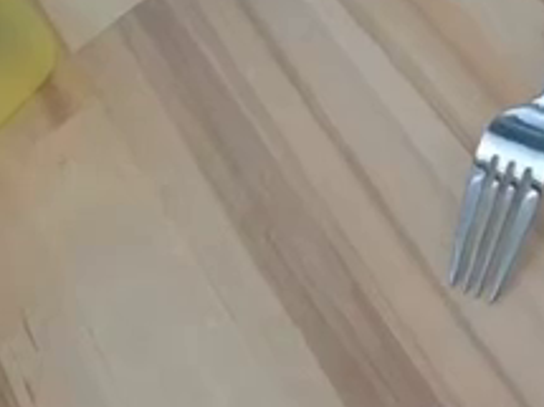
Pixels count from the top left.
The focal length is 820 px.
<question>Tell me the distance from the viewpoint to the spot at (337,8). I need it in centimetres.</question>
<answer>Estimated at 33.8 centimetres.</answer>
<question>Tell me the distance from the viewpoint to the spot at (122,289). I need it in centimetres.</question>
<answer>Estimated at 33.6 centimetres.</answer>
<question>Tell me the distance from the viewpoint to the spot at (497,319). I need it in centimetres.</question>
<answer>Estimated at 26.7 centimetres.</answer>
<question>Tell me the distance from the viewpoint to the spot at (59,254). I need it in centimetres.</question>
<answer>Estimated at 35.5 centimetres.</answer>
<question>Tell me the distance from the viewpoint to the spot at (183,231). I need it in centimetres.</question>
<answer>Estimated at 33.3 centimetres.</answer>
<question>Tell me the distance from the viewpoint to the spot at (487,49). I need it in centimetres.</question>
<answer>Estimated at 30.4 centimetres.</answer>
